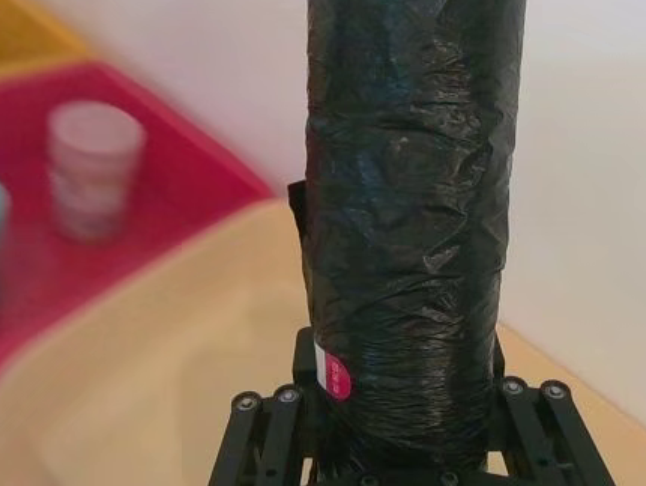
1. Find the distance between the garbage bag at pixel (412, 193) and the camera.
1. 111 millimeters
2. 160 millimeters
1. 111 millimeters
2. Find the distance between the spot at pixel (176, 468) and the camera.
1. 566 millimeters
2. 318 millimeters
2. 318 millimeters
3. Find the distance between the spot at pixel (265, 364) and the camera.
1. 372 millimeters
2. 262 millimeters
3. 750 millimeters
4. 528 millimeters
1. 372 millimeters
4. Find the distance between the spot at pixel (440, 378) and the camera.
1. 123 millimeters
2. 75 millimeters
1. 123 millimeters
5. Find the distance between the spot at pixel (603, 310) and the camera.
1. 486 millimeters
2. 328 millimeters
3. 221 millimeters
2. 328 millimeters
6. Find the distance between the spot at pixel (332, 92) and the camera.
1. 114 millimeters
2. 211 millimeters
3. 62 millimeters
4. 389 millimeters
1. 114 millimeters
